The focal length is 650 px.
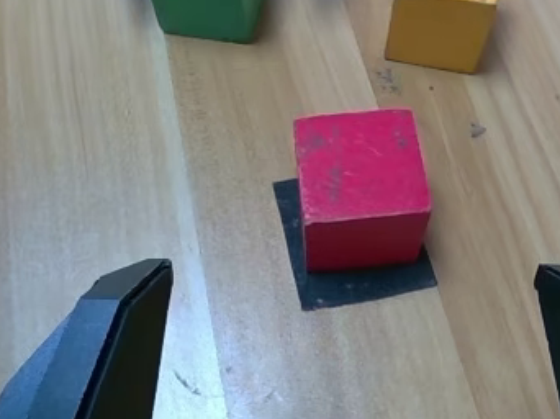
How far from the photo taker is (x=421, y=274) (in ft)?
0.76

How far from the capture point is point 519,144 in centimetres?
25.6

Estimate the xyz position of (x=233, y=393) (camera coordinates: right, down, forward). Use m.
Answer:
(-0.016, 0.062, 0.214)

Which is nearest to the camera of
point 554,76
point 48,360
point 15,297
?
point 48,360

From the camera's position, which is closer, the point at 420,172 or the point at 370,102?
the point at 420,172

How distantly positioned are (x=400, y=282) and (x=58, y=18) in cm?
19.3

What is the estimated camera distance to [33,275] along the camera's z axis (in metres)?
0.24

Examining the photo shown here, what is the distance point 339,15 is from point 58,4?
0.13 metres

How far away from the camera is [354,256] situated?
0.22 m

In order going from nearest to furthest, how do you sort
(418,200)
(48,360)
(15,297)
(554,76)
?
(48,360), (418,200), (15,297), (554,76)

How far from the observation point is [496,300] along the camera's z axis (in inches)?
8.84

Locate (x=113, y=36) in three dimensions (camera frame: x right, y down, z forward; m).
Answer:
(-0.073, -0.076, 0.292)

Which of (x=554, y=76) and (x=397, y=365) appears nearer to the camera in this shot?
(x=397, y=365)

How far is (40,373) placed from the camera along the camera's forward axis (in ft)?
0.29

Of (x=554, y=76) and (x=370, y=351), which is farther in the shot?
(x=554, y=76)

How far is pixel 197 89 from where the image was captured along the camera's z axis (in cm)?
27.7

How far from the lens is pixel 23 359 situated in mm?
224

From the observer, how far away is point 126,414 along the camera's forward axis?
0.319ft

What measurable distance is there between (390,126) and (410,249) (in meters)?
0.04

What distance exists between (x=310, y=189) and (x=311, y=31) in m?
0.11

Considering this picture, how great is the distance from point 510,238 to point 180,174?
0.13 meters

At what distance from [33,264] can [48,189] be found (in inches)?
1.26

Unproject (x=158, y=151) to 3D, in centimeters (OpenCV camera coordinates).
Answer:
(-4.9, -2.3, 26.3)
